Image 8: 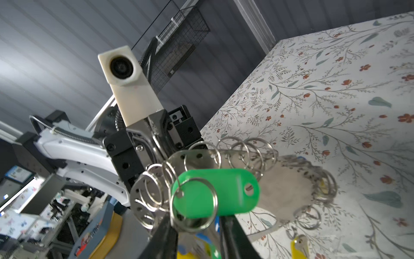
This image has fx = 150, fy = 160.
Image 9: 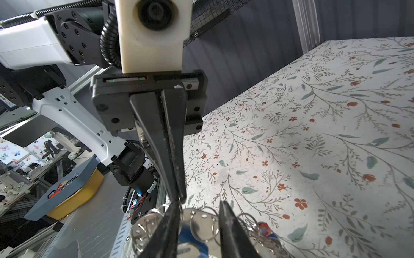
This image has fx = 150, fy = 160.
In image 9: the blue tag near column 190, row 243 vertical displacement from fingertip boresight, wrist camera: 0.023 m down
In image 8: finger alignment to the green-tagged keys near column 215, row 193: 0.008 m right, then 0.031 m up
